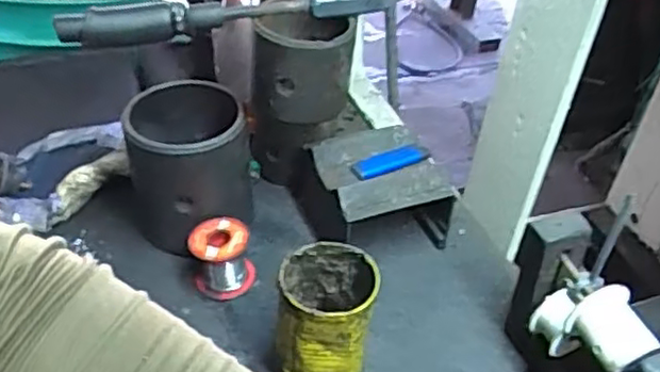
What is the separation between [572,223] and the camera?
535mm

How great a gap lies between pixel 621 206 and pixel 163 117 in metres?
0.785

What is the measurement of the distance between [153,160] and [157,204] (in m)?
0.058

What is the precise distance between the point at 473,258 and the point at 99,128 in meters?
0.452

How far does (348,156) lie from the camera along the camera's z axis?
696 mm

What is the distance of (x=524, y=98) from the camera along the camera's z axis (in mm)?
855

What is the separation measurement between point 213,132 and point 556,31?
0.410 m

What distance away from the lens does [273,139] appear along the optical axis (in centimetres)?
73.8

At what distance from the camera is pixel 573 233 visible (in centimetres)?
53.7

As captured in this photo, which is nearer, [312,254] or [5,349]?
[5,349]

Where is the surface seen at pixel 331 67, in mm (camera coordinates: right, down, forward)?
(1, -98, 584)

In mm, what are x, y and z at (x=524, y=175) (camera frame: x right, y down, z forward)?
(241, -13, 866)

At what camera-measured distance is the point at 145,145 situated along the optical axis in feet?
2.016

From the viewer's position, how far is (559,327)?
545 mm

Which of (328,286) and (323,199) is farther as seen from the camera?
(323,199)

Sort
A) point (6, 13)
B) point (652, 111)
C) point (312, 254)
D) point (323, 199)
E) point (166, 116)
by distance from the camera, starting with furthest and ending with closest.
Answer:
point (652, 111) > point (6, 13) > point (323, 199) > point (166, 116) > point (312, 254)

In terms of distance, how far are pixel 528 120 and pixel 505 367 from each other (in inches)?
13.66

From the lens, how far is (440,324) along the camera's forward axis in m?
0.649

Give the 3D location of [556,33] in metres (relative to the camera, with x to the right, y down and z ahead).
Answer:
(0.256, -0.172, 0.790)

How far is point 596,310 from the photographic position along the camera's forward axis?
516mm

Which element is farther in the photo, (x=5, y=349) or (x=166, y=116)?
(x=166, y=116)

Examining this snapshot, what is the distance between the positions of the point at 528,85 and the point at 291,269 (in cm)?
45.7

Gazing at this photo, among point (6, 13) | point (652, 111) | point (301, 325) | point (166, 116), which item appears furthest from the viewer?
point (652, 111)
